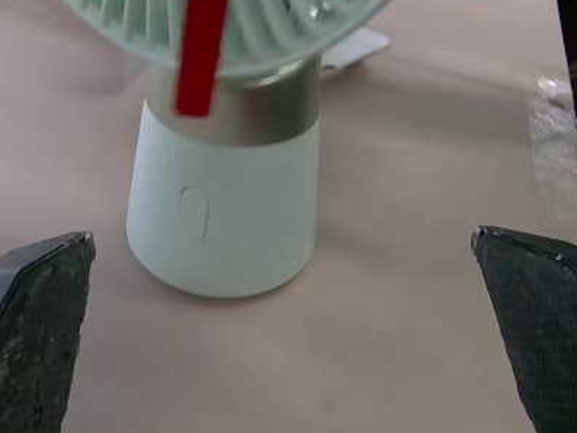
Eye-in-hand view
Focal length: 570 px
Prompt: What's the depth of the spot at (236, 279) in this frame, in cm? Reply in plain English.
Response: Estimated at 21.7 cm.

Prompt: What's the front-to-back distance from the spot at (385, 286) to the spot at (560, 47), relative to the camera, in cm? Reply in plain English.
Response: 23.3 cm farther.

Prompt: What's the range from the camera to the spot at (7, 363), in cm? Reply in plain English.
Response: Depth: 6.4 cm.

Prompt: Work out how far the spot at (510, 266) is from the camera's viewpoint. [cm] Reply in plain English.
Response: 9.1 cm or so.

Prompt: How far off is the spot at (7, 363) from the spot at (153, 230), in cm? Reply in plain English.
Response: ~15.1 cm

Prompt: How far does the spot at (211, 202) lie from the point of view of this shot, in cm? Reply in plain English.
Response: Approximately 20.1 cm.

